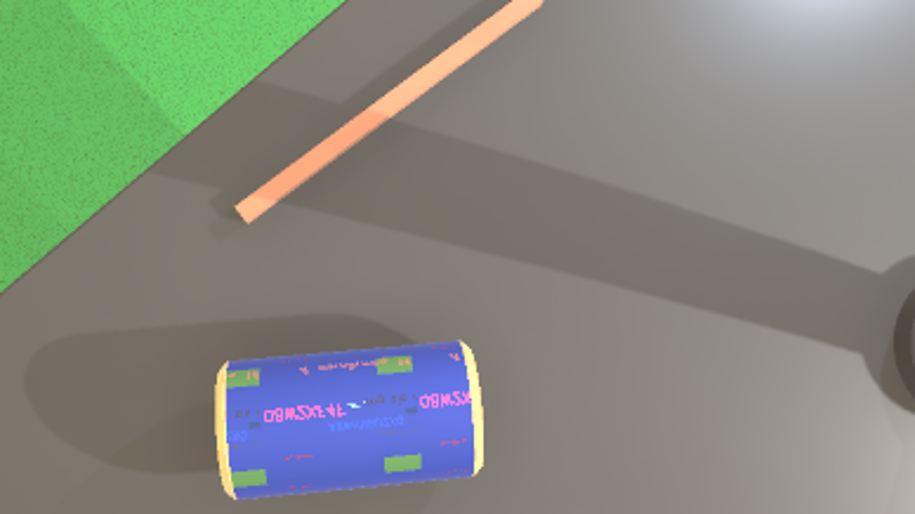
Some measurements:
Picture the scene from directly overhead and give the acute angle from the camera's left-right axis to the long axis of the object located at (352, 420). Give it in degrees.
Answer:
5°
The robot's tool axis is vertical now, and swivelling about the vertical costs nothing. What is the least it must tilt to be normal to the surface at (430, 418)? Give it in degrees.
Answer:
1°
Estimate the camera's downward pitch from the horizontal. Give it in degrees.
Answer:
82°
